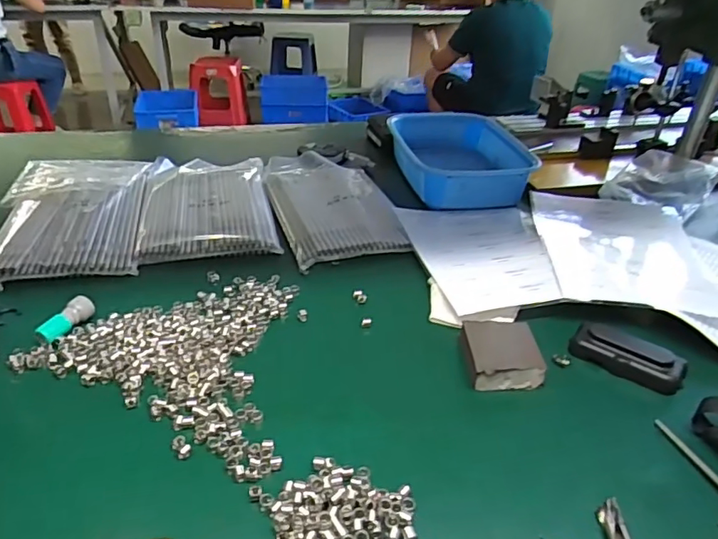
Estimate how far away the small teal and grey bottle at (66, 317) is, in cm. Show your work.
Edges: (41, 338), (91, 300)
Real span ≈ 6.5 cm
Span in the image = √((91 − 41)² + (338 − 300)²) = 63 px
Focal length ≈ 550 px
Depth = focal length × real span ÷ span in the image = 550 × 6.5 ÷ 63 = 56.7 cm
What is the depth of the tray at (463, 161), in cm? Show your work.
Edges: (396, 161), (540, 161)
Real span ≈ 25.6 cm
Span in the image = 540 − 396 = 144 px
Depth = focal length × real span ÷ span in the image = 550 × 25.6 ÷ 144 = 97.8 cm
